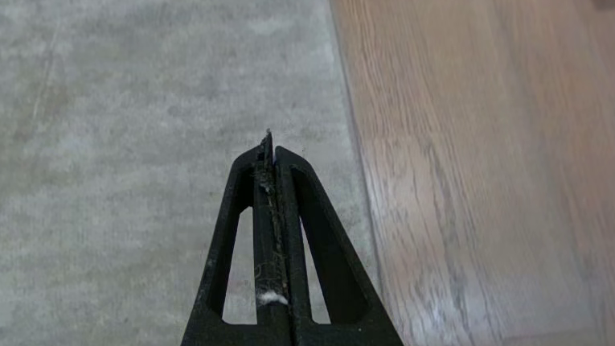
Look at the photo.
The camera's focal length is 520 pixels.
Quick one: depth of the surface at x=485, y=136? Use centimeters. 80.7 cm.
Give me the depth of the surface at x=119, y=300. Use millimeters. 645 mm.
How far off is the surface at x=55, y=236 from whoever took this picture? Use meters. 0.662 m.
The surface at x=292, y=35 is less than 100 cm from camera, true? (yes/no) Yes.
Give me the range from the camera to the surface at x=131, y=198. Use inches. 27.4 in.
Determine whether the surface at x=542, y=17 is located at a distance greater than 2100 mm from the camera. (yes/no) No.
